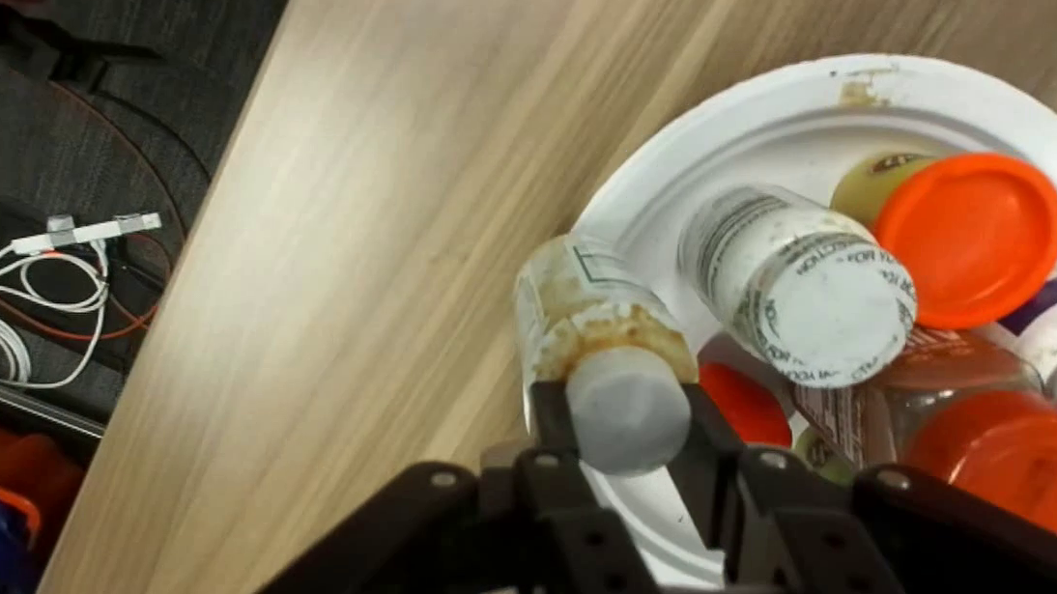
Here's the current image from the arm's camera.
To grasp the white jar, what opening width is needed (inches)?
1.7 in
